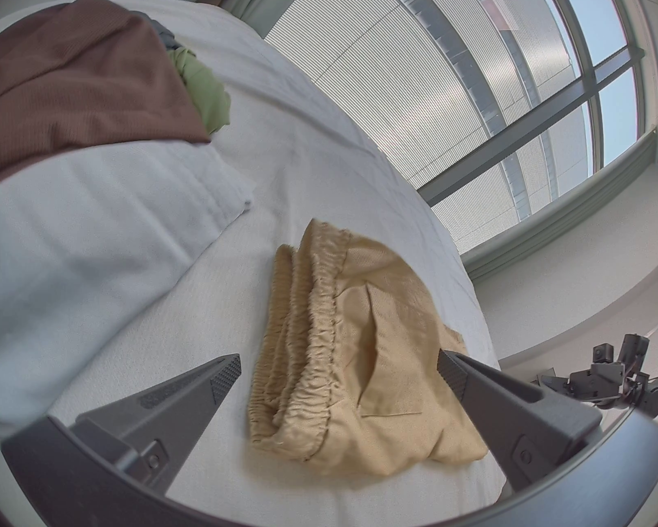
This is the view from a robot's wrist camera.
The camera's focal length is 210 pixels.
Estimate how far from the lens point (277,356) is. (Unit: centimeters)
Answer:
13cm
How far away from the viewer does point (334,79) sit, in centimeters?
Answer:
84cm
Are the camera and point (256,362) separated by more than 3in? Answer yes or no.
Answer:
yes
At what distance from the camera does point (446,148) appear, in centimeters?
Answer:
110cm
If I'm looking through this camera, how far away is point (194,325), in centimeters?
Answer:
12cm
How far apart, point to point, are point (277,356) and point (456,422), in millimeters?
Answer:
316mm
